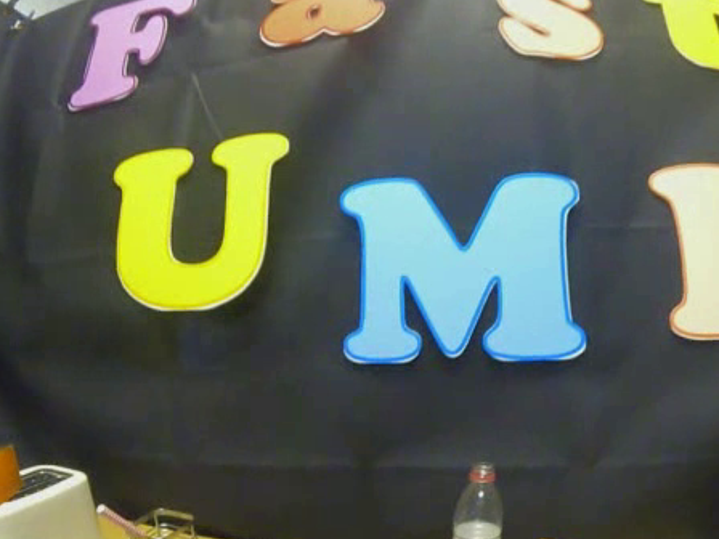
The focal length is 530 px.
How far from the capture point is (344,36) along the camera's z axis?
0.86 meters

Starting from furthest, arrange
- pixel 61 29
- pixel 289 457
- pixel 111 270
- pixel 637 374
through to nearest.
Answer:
pixel 61 29 > pixel 111 270 > pixel 289 457 > pixel 637 374

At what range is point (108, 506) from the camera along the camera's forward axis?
29.41 inches

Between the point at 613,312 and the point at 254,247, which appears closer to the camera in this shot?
the point at 613,312

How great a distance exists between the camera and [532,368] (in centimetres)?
66.1

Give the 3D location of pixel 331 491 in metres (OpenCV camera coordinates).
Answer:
(-0.044, 0.363, 0.681)

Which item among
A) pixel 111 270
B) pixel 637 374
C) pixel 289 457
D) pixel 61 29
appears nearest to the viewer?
pixel 637 374

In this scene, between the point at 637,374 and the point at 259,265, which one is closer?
the point at 637,374

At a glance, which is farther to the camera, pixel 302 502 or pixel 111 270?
pixel 111 270

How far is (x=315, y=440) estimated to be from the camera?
0.70 m

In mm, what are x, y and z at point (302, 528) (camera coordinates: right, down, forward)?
(-90, 436, 676)

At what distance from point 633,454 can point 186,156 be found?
34.63 inches

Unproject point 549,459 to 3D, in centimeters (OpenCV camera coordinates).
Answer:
(26.2, 28.9, 62.5)

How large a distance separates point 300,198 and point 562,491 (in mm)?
628

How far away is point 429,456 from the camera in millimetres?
665

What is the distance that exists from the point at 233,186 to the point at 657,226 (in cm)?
65.3

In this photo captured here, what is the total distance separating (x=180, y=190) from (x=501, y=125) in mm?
539

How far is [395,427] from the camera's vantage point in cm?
68.4

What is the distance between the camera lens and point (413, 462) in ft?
2.19

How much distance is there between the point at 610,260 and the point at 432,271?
258mm

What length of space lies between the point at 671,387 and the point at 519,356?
0.749 feet

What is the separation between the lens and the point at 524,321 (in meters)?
0.68

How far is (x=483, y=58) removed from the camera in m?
0.79
